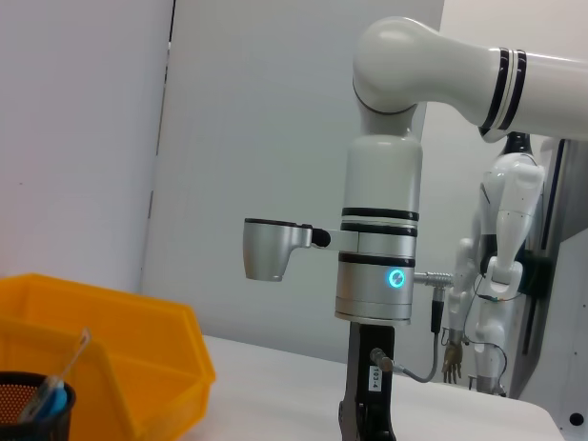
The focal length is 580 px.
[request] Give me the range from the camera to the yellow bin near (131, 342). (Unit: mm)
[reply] Roughly 547 millimetres from the viewpoint.
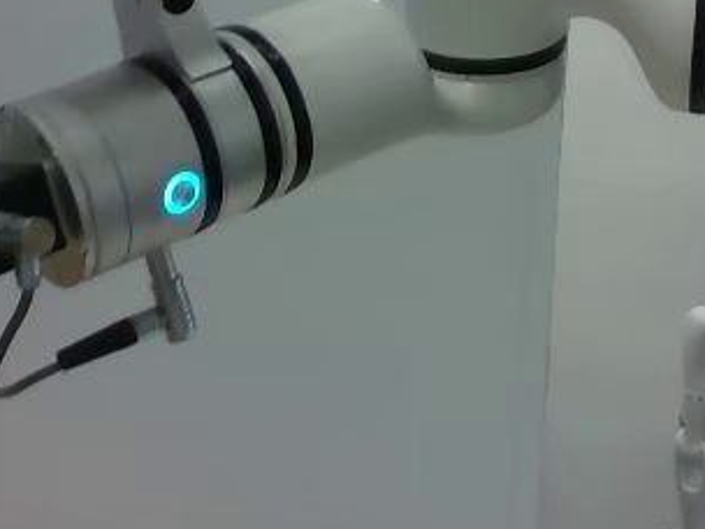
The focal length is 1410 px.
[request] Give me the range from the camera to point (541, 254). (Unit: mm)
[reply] Roughly 855 millimetres from the viewpoint.
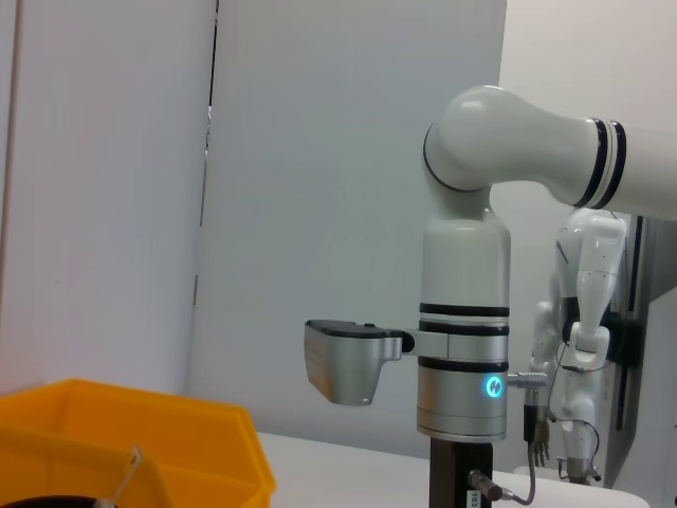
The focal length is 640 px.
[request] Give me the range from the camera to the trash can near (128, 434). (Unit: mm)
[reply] Roughly 572 millimetres from the viewpoint.
